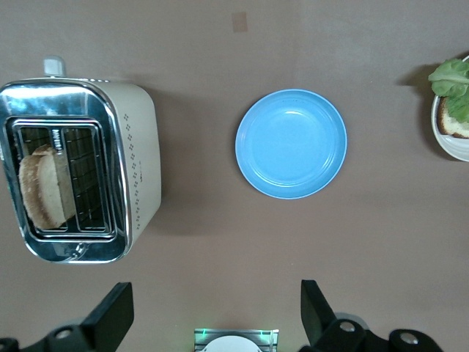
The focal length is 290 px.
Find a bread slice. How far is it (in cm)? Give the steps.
Pixel: (45, 176)
Edges: (38, 148), (54, 227)
Span in pixels = sqrt((54 - 38)^2 + (227 - 148)^2) = 81 px
Actual span ≈ 9.9 cm
Depth = focal length * actual span / span in pixels = 290 * 9.9 / 81 = 35.4 cm
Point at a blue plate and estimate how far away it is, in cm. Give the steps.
Pixel: (292, 135)
Edges: (251, 184), (331, 104)
Span in pixels = sqrt((331 - 251)^2 + (184 - 104)^2) = 113 px
Actual span ≈ 20.0 cm
Depth = focal length * actual span / span in pixels = 290 * 20.0 / 113 = 51.3 cm
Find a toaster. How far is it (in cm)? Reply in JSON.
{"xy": [97, 124], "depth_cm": 34.1}
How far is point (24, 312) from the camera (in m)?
0.65
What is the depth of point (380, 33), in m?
0.48
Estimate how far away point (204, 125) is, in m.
0.52
